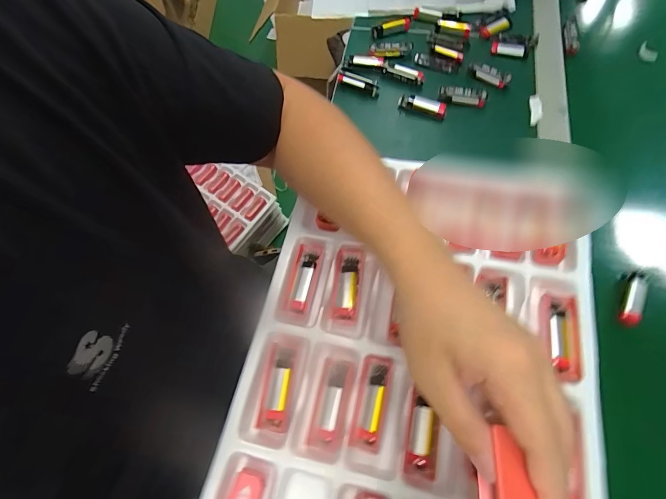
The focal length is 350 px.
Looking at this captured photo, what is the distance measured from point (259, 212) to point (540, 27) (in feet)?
2.62

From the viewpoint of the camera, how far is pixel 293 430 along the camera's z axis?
1.017 feet

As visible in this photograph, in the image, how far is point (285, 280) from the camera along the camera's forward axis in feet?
1.23

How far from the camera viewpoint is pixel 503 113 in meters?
0.51

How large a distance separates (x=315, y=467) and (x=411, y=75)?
532 mm

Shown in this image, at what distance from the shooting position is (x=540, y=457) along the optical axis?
168 mm

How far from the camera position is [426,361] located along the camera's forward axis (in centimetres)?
21.0

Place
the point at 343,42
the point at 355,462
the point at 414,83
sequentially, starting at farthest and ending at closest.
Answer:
the point at 343,42
the point at 414,83
the point at 355,462

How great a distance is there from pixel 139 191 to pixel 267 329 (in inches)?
7.00

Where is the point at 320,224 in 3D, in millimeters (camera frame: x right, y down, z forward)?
(-15, -28, 404)

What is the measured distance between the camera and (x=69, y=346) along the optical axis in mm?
283

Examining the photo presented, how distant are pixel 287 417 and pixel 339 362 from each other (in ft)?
0.23

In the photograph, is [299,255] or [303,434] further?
[299,255]

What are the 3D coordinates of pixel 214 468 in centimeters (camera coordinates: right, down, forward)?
(-10.4, 19.4, 29.9)

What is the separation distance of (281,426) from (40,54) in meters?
0.31

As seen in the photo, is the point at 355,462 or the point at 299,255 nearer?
the point at 355,462

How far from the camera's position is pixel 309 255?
38.9 cm

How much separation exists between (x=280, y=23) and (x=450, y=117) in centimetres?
110.1

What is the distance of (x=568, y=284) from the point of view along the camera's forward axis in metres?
0.35

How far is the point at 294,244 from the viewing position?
395 millimetres

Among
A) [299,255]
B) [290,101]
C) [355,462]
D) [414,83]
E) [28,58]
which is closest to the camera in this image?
[28,58]

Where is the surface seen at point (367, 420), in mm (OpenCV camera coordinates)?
(31, 156, 310)

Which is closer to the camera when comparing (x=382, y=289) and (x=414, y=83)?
(x=382, y=289)
